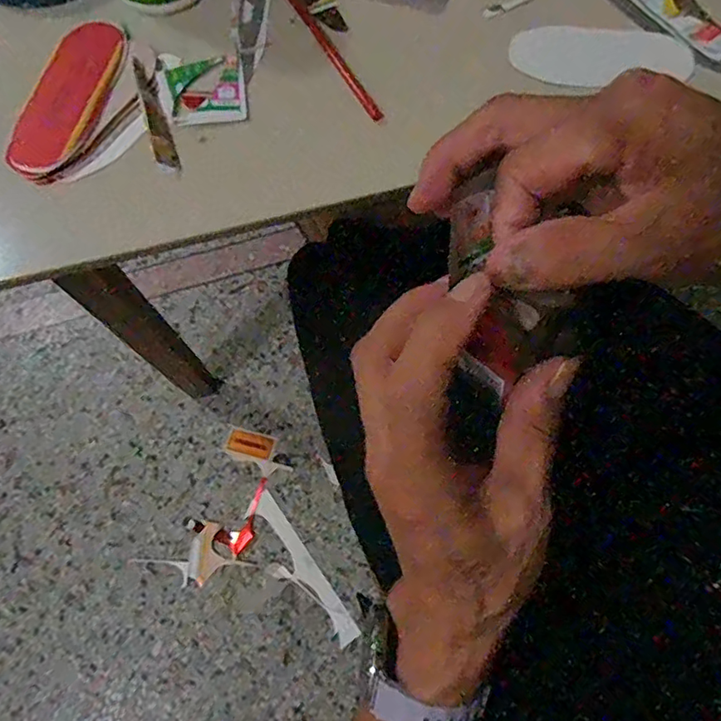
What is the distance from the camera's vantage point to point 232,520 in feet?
2.988

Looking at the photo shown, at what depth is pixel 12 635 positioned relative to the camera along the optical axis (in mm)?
847

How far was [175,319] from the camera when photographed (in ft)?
3.332

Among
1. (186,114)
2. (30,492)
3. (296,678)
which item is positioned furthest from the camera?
(30,492)

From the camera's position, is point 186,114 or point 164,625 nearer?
point 186,114

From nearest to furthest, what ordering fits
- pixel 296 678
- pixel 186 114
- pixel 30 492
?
pixel 186 114 → pixel 296 678 → pixel 30 492

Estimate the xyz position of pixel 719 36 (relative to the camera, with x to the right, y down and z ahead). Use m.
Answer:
(0.245, -0.221, 0.371)

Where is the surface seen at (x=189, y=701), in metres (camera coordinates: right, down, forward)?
(-0.260, 0.520, 0.830)

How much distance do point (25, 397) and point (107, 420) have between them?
159 millimetres

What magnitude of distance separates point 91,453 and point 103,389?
0.116 metres

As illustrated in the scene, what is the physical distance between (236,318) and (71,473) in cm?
38.9

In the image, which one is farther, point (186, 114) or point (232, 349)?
point (232, 349)

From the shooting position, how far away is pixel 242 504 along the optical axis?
919mm

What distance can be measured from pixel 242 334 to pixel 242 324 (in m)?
0.020

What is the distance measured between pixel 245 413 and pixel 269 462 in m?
0.098

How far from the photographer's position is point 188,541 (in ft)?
2.956

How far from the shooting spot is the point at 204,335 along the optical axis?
1.013 meters

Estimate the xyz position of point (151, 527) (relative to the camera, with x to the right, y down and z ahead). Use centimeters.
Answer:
(-34.8, 27.9, 90.7)

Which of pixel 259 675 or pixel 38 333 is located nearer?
pixel 259 675

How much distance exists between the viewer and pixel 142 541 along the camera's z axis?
0.901 meters

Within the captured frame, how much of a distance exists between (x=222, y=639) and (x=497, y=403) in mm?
817

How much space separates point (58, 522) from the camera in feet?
2.972

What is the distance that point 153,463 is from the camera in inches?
37.12
